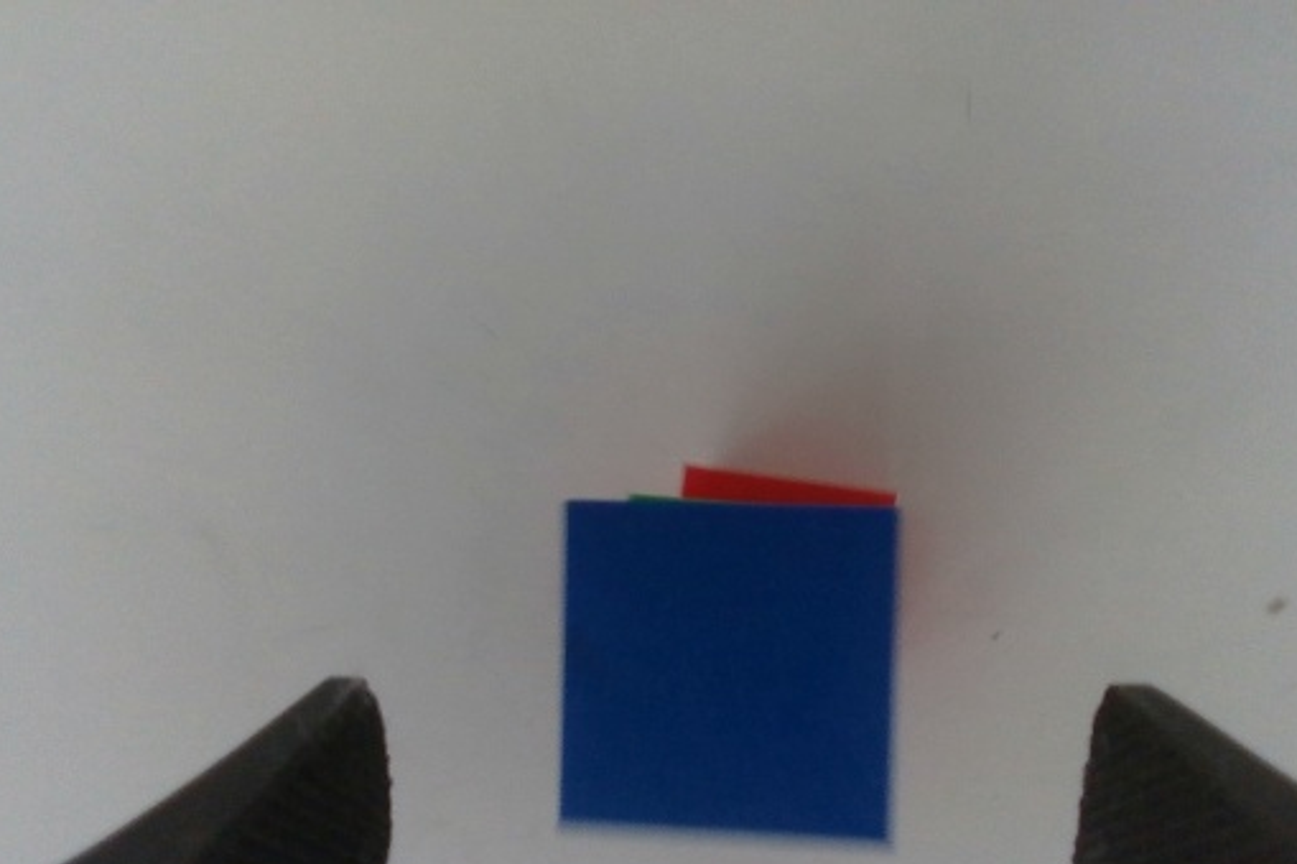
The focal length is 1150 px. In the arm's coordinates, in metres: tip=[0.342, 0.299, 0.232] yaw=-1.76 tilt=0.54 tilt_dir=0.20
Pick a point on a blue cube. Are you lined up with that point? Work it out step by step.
Blue cube: pixel (732, 669)
Where the gripper would land: (805, 712)
Offset right in the image ≈ -0.010 m
Offset up in the image ≈ 0.006 m
Image right, in the arm's axes = (cos(yaw), sin(yaw)) = (cos(-1.76), sin(-1.76)) = (-0.188, -0.982)
Image up, in the arm's axes = (-sin(yaw), cos(yaw)) = (0.982, -0.188)
Move = offset right × image right + offset up × image up = -0.010 × (-0.188, -0.982) + 0.006 × (0.982, -0.188) = (0.008, 0.009) m
New position = tip + move = (0.342, 0.299) + (0.008, 0.009) = (0.350, 0.308) m
Length of the move = √(0.008² + 0.009²) = 0.012 m
Lined up (within 0.02 m)? 0.012 < 0.02, so yes
